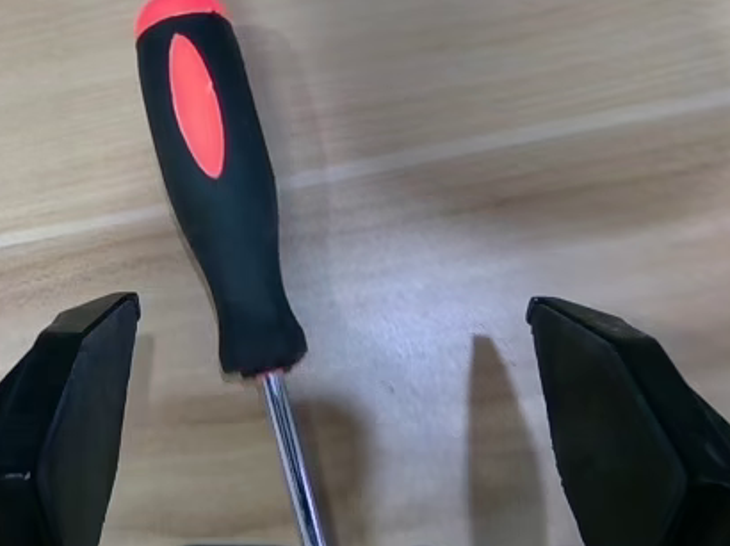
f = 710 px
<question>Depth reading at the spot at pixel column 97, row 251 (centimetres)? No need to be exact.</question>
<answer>16 cm.</answer>
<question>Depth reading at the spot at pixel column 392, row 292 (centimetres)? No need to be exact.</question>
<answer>16 cm.</answer>
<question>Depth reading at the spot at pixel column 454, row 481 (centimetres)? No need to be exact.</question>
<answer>15 cm.</answer>
